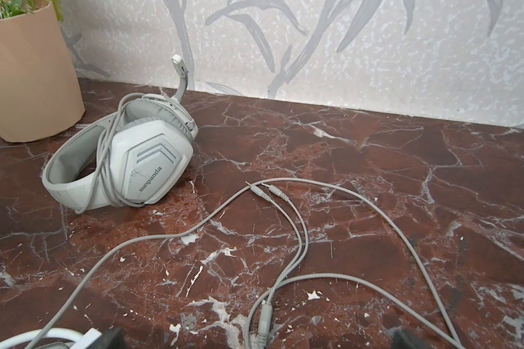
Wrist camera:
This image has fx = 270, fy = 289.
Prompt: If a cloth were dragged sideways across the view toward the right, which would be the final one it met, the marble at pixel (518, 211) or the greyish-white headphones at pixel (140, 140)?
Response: the marble

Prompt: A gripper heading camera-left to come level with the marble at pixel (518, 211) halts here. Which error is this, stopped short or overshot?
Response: overshot

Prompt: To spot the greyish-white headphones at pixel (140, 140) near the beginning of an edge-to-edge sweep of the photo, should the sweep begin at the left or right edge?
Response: left

